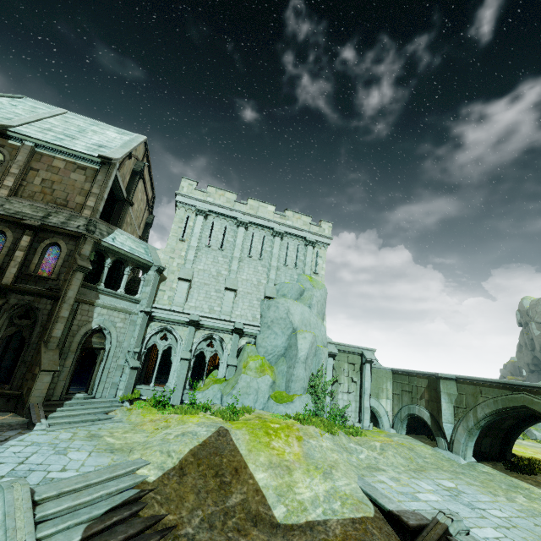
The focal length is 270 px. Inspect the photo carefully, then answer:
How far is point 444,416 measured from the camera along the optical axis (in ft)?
58.4

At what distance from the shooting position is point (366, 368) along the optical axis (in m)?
22.0

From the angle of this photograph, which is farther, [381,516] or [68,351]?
[68,351]

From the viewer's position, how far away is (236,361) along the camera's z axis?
62.6 feet

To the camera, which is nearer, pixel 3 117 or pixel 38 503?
pixel 38 503

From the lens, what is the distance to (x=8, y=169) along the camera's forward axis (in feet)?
51.8

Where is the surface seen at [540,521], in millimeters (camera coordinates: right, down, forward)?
(10101, 9374, 10117)

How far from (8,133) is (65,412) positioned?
16443 millimetres

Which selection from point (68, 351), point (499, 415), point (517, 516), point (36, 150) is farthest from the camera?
point (36, 150)

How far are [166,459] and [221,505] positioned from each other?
2667mm

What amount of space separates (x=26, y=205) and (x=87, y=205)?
2.92 meters

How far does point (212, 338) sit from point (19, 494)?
13.2 meters

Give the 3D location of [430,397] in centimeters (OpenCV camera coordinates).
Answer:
(1153, 916, 1947)

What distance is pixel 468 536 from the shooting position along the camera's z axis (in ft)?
27.1

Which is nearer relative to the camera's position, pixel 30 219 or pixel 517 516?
pixel 517 516

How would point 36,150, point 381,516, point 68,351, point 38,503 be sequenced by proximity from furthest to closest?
point 36,150 → point 68,351 → point 381,516 → point 38,503

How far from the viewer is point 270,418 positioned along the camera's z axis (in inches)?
603

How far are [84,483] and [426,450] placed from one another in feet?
63.1

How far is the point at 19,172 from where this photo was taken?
52.3ft

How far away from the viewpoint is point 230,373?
18.7 meters

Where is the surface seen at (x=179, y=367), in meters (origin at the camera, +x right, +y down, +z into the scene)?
(-5.98, 6.37, 17.80)

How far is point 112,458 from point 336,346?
16268mm

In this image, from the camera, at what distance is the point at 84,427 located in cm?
1267
